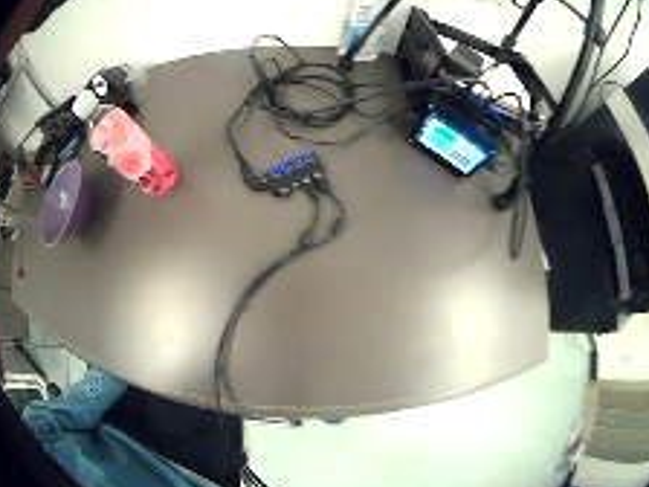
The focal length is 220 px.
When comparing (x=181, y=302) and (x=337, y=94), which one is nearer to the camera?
(x=181, y=302)

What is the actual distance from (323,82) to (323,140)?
6.49 inches

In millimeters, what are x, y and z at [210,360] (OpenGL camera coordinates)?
(-159, -162, -262)

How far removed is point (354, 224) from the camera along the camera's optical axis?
0.327 meters

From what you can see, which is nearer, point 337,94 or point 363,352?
point 363,352

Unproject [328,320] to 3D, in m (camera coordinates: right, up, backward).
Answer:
(0.005, -0.105, -0.291)

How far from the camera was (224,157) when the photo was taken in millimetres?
338

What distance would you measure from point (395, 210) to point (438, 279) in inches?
5.18

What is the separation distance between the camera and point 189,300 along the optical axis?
0.278m

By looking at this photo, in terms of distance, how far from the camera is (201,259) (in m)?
0.294

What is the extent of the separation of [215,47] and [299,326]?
655mm

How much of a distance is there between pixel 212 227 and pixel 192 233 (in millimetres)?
33

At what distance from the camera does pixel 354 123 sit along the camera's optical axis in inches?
14.58

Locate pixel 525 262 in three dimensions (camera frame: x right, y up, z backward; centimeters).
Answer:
(41.2, -4.6, -33.9)

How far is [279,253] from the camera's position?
1.020ft

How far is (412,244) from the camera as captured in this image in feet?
1.066

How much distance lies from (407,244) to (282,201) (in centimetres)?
20.4

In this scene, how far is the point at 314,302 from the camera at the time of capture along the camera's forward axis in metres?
0.295

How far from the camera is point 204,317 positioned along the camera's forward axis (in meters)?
0.276

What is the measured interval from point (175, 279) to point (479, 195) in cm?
54.5
